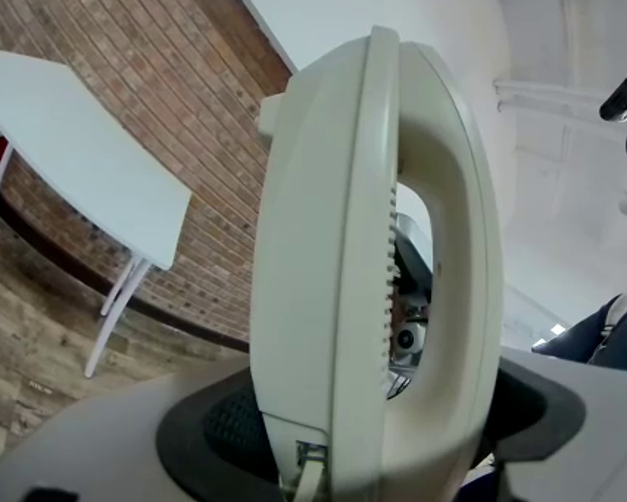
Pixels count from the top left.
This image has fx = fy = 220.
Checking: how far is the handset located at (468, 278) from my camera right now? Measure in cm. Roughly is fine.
6 centimeters, roughly.
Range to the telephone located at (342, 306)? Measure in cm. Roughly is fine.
The depth is 6 centimeters.
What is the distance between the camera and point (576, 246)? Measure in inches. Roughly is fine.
Roughly 58 inches from the viewpoint.
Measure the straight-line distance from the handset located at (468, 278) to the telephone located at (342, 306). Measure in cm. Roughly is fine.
Estimated: 4 centimeters.
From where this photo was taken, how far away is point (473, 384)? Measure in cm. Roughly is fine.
Point (473, 384) sits about 6 centimeters away.
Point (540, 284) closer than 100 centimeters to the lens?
no
